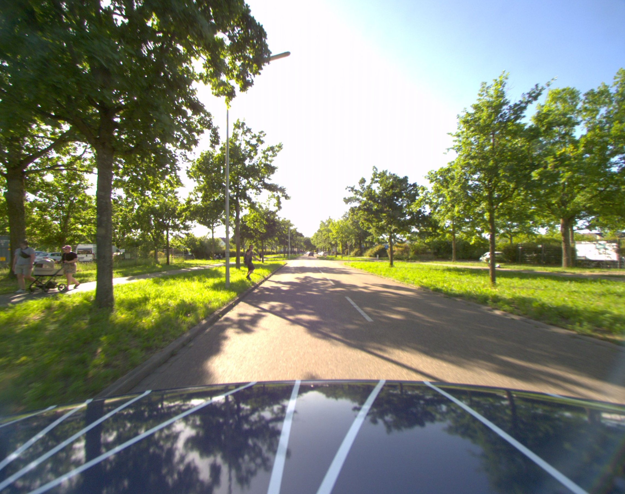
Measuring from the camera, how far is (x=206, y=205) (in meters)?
15.8

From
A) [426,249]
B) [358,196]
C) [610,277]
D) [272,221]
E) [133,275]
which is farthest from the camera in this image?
[426,249]

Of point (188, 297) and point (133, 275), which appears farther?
point (133, 275)

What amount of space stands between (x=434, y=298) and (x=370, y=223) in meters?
15.1

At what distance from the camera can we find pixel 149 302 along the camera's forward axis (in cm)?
652

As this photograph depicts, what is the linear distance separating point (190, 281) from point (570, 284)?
17.7 metres

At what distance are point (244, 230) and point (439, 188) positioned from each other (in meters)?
22.9

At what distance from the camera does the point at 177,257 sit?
3017 cm

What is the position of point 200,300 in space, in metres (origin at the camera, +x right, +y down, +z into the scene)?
(-3.40, 1.63, 7.33)

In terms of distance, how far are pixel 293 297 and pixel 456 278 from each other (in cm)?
1142

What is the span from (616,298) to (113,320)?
14.8 m

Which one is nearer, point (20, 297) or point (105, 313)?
point (105, 313)

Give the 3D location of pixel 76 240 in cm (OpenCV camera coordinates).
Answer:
(-1800, -51, 1798)

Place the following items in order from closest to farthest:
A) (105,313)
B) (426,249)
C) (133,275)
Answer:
(105,313), (133,275), (426,249)

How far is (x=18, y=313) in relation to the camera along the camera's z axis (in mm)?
5446

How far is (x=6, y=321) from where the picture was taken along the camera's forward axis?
15.8ft

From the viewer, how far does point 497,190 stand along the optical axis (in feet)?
36.5

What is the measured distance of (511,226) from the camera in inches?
377

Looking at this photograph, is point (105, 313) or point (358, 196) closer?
point (105, 313)

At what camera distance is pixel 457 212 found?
491 inches

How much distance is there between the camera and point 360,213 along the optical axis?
22.9 m

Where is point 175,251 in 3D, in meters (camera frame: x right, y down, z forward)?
(-16.67, 0.53, 29.28)

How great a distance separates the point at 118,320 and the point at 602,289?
663 inches
